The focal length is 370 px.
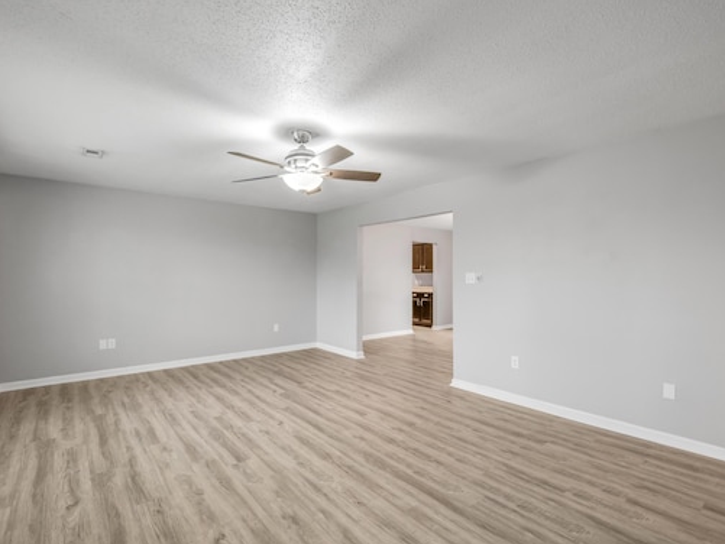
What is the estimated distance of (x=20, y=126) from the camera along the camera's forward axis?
2816 millimetres

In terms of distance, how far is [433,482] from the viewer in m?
2.38

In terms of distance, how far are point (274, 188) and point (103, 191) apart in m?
2.20

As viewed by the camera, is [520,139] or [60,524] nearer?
[60,524]

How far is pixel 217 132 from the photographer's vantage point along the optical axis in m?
2.97

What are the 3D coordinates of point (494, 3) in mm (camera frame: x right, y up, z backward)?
(558, 1147, -1665)

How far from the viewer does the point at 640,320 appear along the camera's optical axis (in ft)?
10.5

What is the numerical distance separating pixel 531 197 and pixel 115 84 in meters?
3.66

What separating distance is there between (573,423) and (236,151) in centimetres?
395

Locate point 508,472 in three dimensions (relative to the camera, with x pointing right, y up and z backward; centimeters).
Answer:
(98, -135, -252)

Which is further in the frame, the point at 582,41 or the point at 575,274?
the point at 575,274

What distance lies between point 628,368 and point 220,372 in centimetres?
458

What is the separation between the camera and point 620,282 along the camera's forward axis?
3331 millimetres

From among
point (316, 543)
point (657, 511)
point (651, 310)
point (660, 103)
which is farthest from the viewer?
point (651, 310)

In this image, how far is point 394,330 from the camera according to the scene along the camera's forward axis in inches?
331

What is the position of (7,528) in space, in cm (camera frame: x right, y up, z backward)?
(-184, -133, -181)

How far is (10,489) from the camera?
7.11 ft

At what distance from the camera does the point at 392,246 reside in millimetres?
8420

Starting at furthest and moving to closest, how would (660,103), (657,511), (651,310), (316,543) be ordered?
(651,310)
(660,103)
(657,511)
(316,543)

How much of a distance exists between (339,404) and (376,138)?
2603 millimetres

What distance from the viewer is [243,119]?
8.95 feet

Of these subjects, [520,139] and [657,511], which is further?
[520,139]

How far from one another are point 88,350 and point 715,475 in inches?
244
